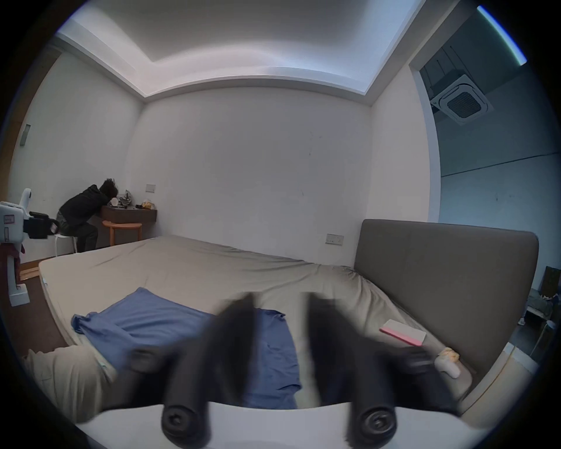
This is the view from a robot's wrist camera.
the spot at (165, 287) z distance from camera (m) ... 0.6
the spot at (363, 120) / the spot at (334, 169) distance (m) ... 0.7
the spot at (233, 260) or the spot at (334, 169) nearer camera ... spot at (233, 260)
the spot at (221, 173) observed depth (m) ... 1.6
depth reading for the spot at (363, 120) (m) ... 1.5
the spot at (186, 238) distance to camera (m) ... 1.6
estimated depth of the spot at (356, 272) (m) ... 1.4
